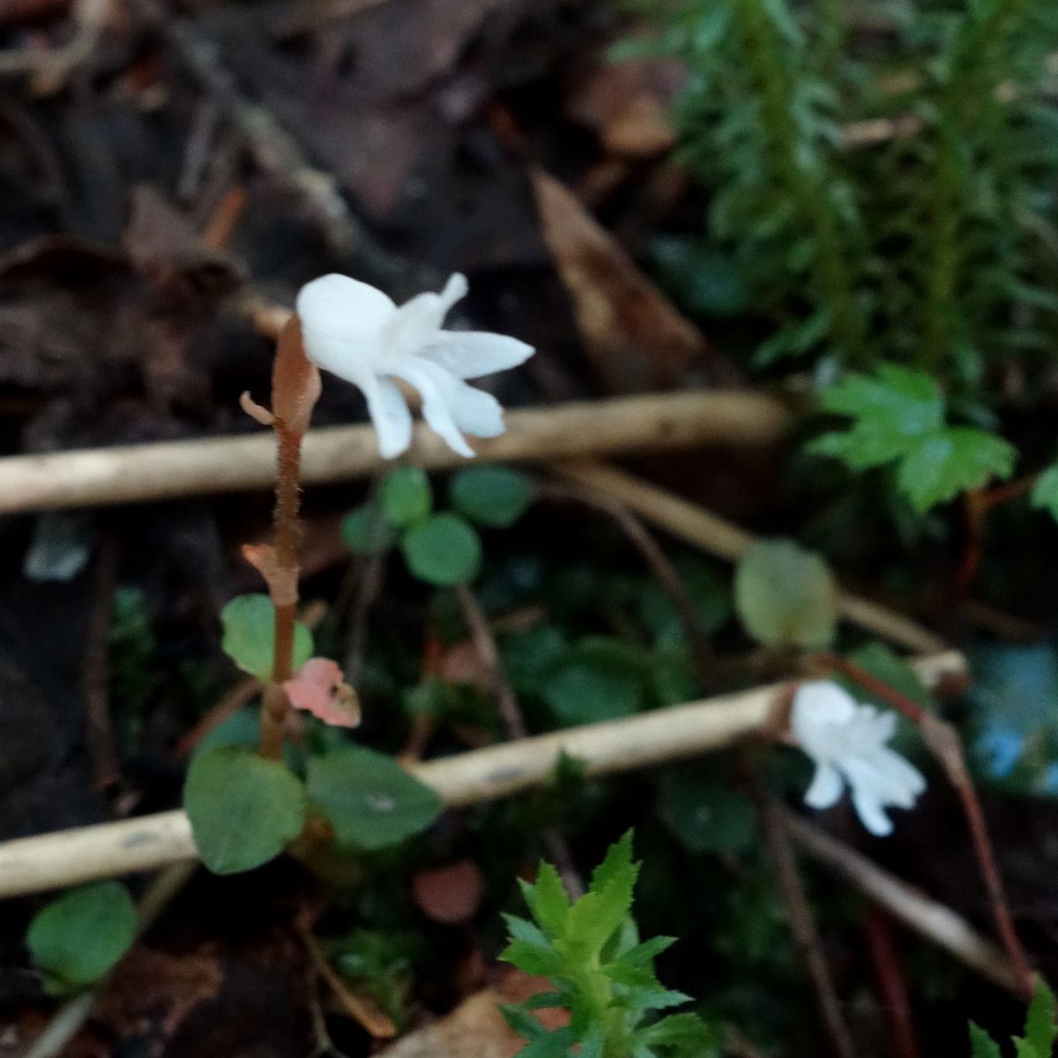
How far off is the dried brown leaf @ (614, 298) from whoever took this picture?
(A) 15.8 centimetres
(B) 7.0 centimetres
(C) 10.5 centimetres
(C) 10.5 centimetres
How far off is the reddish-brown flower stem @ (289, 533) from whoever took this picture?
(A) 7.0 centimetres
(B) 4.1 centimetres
(A) 7.0 centimetres
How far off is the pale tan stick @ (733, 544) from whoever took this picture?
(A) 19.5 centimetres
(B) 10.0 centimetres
(B) 10.0 centimetres
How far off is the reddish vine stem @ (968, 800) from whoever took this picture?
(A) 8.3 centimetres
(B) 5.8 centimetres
(A) 8.3 centimetres
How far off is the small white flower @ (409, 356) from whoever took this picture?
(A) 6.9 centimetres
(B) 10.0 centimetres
(A) 6.9 centimetres
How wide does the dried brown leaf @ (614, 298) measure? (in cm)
0.5 centimetres
